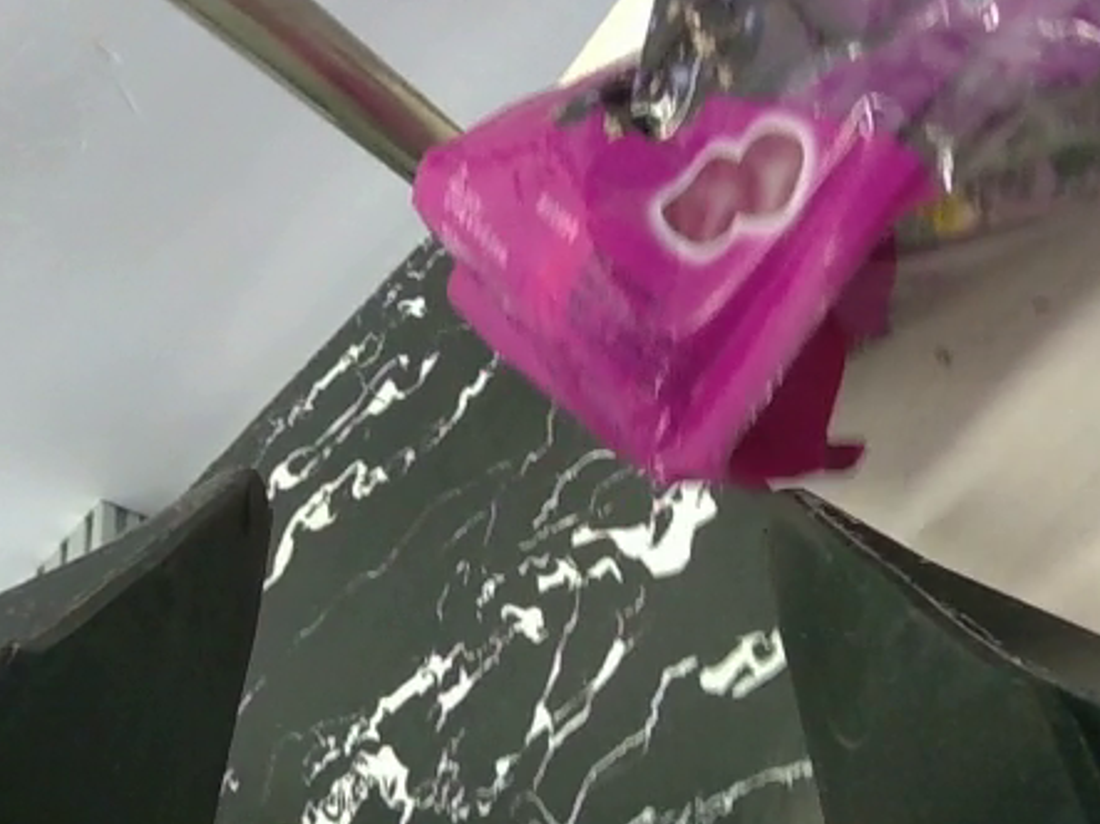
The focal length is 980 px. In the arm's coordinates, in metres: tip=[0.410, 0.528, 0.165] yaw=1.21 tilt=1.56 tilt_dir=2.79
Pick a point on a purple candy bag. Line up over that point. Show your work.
Purple candy bag: pixel (944, 16)
Going straight down, the gripper lands at: (895, 745)
Error right in the picture: about 0.084 m
Error up in the picture: about 0.056 m
Picture right, in the arm's axes = (cos(yaw), sin(yaw)) = (cos(1.21), sin(1.21)) = (0.353, 0.936)
Picture up, in the arm's axes = (-sin(yaw), cos(yaw)) = (-0.936, 0.353)
Move = error right * picture right + error up * picture up = 0.084 * (0.353, 0.936) + 0.056 * (-0.936, 0.353) = (-0.023, 0.098) m
New position = tip + move = (0.410, 0.528) + (-0.023, 0.098) = (0.387, 0.626) m
Distance to move = sqrt((-0.023)^2 + 0.098^2) = 0.101 m
Lined up already (within 0.02 m)? 0.101 >= 0.02, so no
